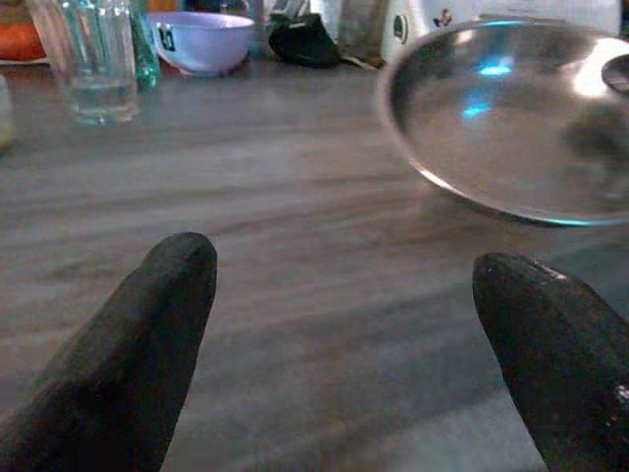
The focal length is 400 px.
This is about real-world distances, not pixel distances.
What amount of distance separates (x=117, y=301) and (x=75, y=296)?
0.13 metres

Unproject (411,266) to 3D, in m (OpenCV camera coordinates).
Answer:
(0.048, 0.015, 0.205)

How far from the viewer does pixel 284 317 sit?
173 millimetres

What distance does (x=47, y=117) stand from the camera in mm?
351

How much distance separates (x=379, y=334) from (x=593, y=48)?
0.664ft

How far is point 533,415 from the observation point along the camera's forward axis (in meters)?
0.08

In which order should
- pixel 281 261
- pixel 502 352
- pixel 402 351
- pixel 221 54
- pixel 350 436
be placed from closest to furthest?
pixel 502 352 < pixel 350 436 < pixel 402 351 < pixel 281 261 < pixel 221 54

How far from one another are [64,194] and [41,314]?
4.24 inches

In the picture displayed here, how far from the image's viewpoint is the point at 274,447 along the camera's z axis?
127mm

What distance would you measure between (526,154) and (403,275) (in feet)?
0.31

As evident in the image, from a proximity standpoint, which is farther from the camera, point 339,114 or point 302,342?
point 339,114

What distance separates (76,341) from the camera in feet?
0.20

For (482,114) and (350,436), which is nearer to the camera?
(350,436)

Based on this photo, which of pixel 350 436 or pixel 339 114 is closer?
pixel 350 436

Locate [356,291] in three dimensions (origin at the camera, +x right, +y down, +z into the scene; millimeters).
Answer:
(19, 26, 188)

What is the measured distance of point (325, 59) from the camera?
0.57m

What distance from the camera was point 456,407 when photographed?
0.14 metres

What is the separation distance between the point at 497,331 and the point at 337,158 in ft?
0.77

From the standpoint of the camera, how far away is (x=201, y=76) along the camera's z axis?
48.7 cm

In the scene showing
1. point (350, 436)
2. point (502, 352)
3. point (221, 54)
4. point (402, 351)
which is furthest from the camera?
point (221, 54)

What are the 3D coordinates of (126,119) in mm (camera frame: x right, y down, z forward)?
(-168, -104, 356)

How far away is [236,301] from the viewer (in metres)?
0.18
